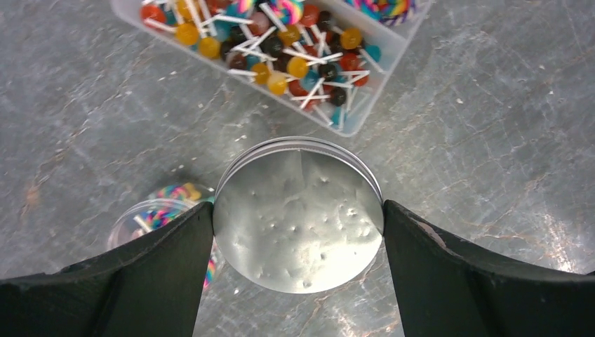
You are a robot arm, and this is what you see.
**Question:** Length of the straight line joining the spot at pixel (228, 246) and the spot at pixel (195, 47), in m? Roughly is fine. Digits only.
**Answer:** 0.15

**Question:** Length of the straight line joining the spot at pixel (172, 175) and the spot at pixel (257, 74), in m? Roughly is fine. Digits only.
**Answer:** 0.12

**Question:** Length of the straight line joining the spot at pixel (423, 291) and the spot at pixel (449, 228), in m? Roughly is fine. Digits only.
**Answer:** 0.21

**Question:** please estimate depth for the spot at pixel (195, 47)
In m, please. Roughly is fine. Digits only.
**Answer:** 0.21

**Question:** From this vantage point, how far off is the spot at pixel (449, 228), in m? Roughly is fine. Digits only.
**Answer:** 0.29

**Question:** From where this photo was taken, how far away is the spot at pixel (200, 114), in m? Roughly is fine. Digits only.
**Answer:** 0.25

